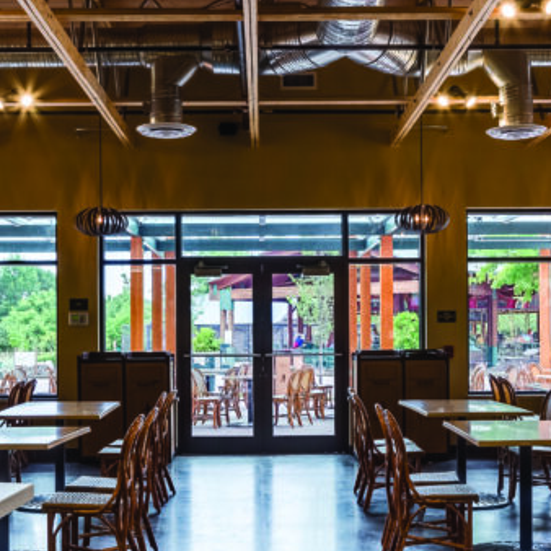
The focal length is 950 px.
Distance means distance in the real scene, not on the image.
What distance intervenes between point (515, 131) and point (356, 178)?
123 inches

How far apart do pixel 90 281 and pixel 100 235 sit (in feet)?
3.23

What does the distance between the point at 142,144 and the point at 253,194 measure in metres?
1.47

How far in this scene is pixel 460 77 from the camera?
444 inches

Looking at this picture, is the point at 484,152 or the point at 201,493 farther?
the point at 484,152

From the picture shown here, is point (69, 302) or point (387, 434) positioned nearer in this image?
point (387, 434)

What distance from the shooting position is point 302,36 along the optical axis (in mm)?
8383

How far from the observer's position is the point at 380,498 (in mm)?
8473

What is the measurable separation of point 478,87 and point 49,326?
5.88m

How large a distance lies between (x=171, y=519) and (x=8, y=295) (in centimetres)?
476

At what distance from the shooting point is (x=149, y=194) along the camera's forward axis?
37.1ft

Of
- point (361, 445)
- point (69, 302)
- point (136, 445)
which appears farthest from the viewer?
point (69, 302)

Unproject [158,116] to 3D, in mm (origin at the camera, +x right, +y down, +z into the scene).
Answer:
(-1083, -1476, 8748)

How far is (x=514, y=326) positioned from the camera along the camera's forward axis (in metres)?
11.5

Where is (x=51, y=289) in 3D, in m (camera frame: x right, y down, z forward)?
(-2.70, 0.17, 11.43)

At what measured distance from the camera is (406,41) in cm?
859

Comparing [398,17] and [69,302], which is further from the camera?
[69,302]

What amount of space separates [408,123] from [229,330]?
11.4 ft

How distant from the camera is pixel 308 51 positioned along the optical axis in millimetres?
8683

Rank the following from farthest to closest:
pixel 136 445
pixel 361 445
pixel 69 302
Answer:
pixel 69 302 > pixel 361 445 > pixel 136 445

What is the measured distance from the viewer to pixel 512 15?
22.1 feet

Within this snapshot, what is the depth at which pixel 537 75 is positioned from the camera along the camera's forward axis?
11.4 m

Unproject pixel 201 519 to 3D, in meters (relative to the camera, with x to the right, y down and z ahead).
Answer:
(-0.60, 1.95, 7.68)
